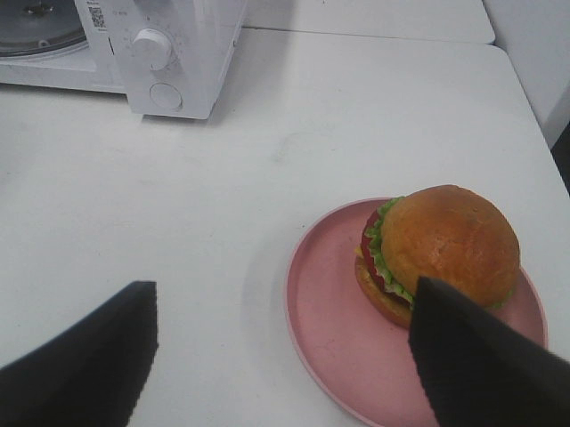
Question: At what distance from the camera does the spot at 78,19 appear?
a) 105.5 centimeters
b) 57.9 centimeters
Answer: b)

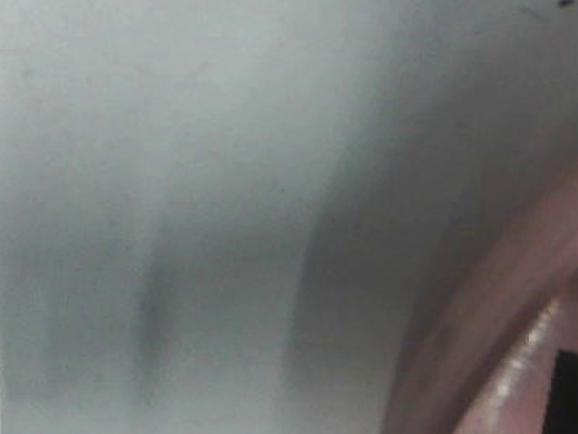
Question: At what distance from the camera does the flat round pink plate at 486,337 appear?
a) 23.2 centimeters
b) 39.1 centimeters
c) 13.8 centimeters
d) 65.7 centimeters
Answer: c)

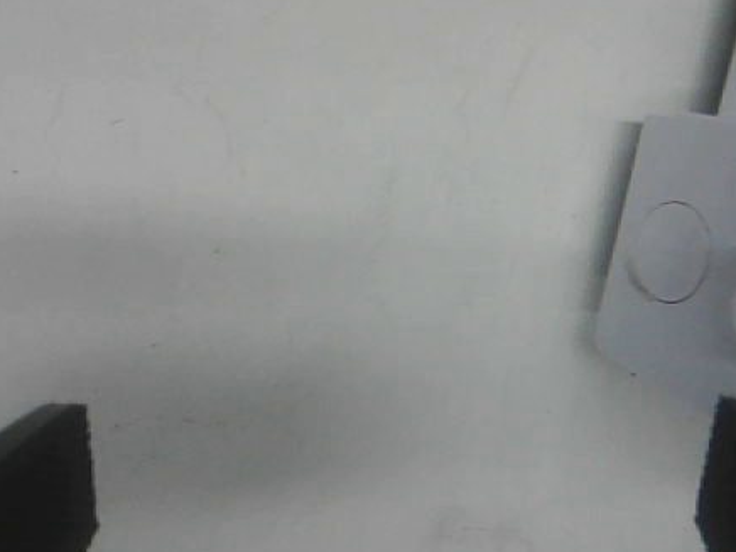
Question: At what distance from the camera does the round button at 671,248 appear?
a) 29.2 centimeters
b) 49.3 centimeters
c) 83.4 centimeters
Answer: a)

